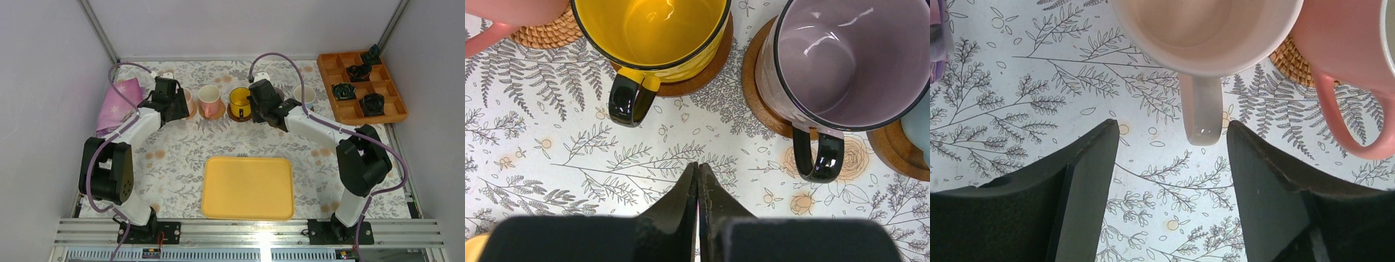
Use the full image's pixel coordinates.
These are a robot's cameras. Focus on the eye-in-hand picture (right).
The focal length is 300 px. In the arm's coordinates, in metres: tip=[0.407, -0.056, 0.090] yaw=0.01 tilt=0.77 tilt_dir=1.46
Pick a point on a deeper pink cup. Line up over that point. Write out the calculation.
Deeper pink cup: at (1358, 45)
Where the gripper would land: (1161, 101)
Gap right in the image ≈ 0.085 m
Gap up in the image ≈ 0.041 m
Image right, in the arm's axes = (cos(yaw), sin(yaw)) = (cos(0.01), sin(0.01)) = (1.000, 0.010)
Image up, in the arm's axes = (-sin(yaw), cos(yaw)) = (-0.010, 1.000)
Move = gap right * image right + gap up * image up = 0.085 * (1.000, 0.010) + 0.041 * (-0.010, 1.000) = (0.085, 0.042) m
Target = tip + move = (0.407, -0.056) + (0.085, 0.042) = (0.492, -0.014) m
Distance to move = sqrt(0.085^2 + 0.042^2) = 0.095 m
Lined up already (within 0.02 m)? 0.095 >= 0.02, so no
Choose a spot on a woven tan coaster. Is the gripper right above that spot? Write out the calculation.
Woven tan coaster: at (1294, 65)
Where the gripper would land: (1161, 101)
Gap right in the image ≈ 0.102 m
Gap up in the image ≈ 0.028 m
Image right, in the arm's axes = (cos(yaw), sin(yaw)) = (cos(0.01), sin(0.01)) = (1.000, 0.010)
Image up, in the arm's axes = (-sin(yaw), cos(yaw)) = (-0.010, 1.000)
Move = gap right * image right + gap up * image up = 0.102 * (1.000, 0.010) + 0.028 * (-0.010, 1.000) = (0.102, 0.029) m
Target = tip + move = (0.407, -0.056) + (0.102, 0.029) = (0.509, -0.027) m
Distance to move = sqrt(0.102^2 + 0.029^2) = 0.106 m
Lined up (within 0.02 m)? 0.106 >= 0.02, so no
